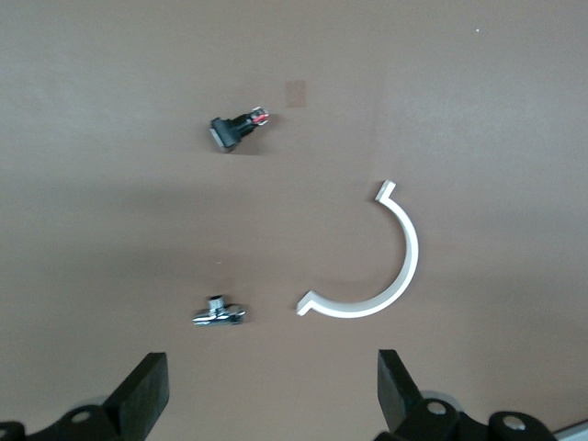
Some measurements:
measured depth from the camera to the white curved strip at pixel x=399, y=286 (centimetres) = 43.3
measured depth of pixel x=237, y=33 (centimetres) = 39.2
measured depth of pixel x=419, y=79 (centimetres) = 40.0
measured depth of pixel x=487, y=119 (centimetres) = 40.8
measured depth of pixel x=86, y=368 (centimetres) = 47.5
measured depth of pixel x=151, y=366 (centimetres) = 13.5
